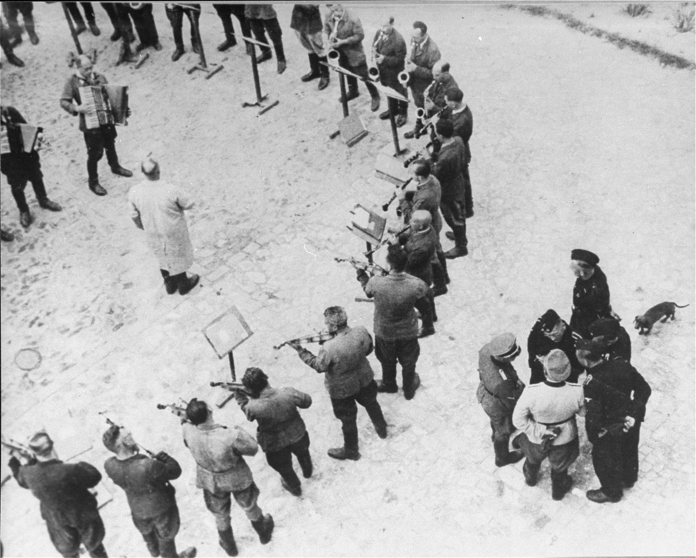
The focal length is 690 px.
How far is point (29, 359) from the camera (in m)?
8.352
